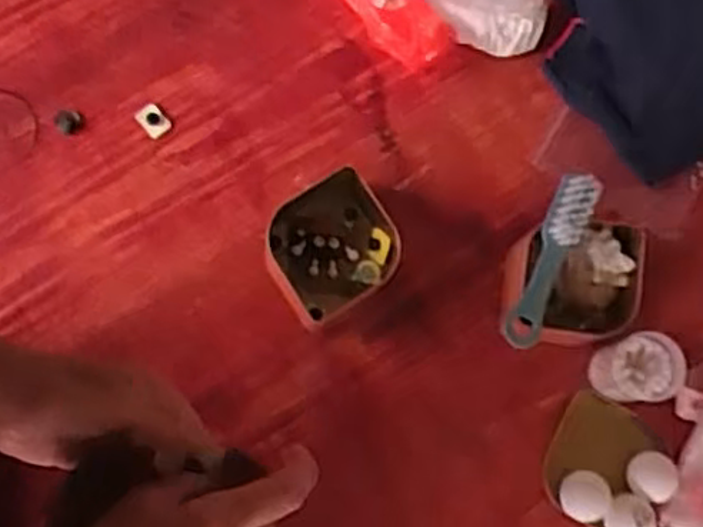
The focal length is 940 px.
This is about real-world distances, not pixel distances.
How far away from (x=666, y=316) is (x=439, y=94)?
0.913 ft

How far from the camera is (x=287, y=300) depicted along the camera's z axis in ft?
2.581

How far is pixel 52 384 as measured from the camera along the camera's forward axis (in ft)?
1.488

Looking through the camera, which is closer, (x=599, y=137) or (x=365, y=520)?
(x=365, y=520)

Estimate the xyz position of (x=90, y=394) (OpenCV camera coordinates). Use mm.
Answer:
(-127, 64, 457)

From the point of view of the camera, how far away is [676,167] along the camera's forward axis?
2.716 ft

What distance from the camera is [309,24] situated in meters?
0.838

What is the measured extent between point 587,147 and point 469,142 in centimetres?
10.5

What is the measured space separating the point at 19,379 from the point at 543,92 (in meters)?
0.559

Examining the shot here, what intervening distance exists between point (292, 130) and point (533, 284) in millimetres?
248

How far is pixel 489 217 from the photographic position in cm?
82.1

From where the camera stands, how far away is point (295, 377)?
2.541 ft

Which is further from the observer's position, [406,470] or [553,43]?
[553,43]

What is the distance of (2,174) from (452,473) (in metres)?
0.447

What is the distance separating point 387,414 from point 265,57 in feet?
1.080

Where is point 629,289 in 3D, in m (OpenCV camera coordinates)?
(0.231, 0.021, 0.790)

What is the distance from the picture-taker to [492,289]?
807 mm

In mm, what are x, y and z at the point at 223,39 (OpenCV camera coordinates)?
(-113, -198, 827)

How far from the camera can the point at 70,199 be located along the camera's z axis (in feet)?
2.576

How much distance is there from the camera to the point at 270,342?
78.0cm
